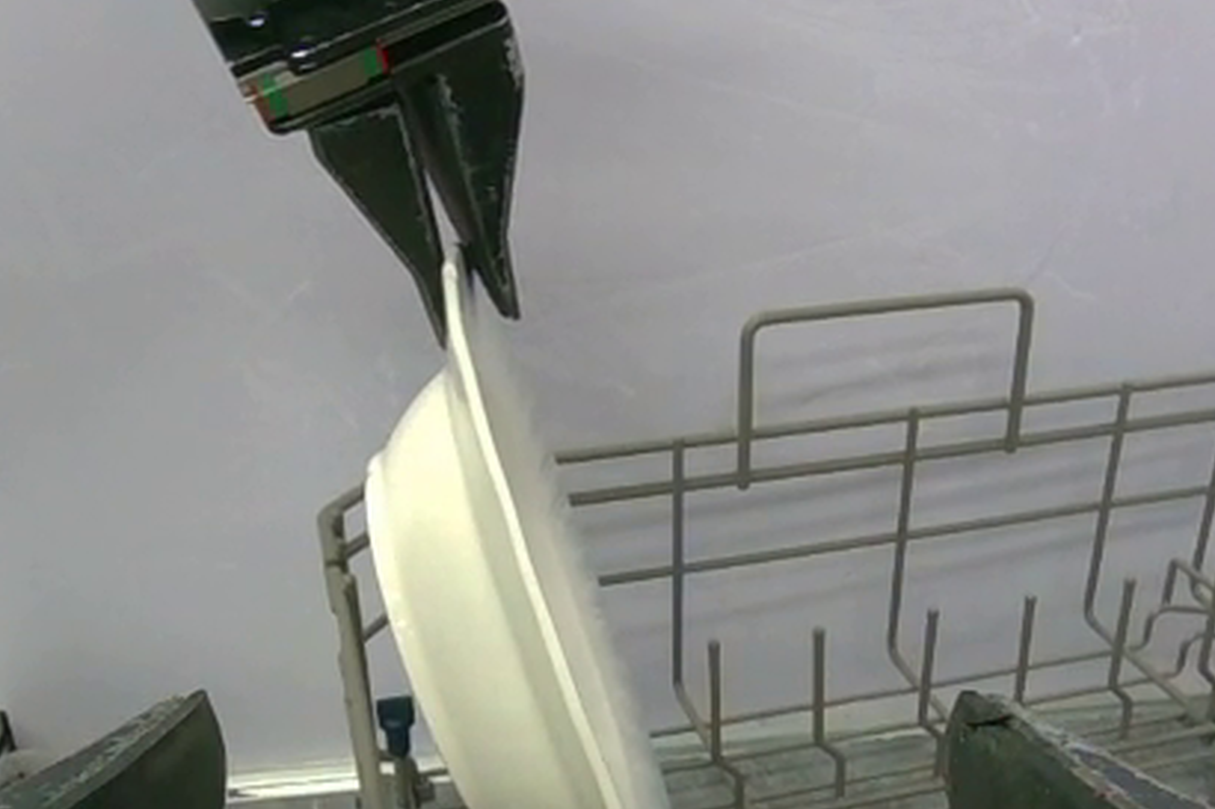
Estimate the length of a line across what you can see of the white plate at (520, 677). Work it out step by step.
Actual span ≈ 4.7 cm
Opposite edges: (408, 676), (596, 610)
Span in the image = √((596 - 408)² + (676 - 610)²) = 199 px
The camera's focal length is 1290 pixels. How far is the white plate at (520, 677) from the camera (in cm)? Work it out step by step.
Depth = focal length × actual span / span in the image = 1290 × 4.7 / 199 = 30.5 cm
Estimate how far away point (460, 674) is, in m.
0.30
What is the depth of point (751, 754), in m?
0.60
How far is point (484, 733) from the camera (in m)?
0.30
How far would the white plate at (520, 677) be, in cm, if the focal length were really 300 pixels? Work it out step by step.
Depth = focal length × actual span / span in the image = 300 × 4.7 / 199 = 7.1 cm
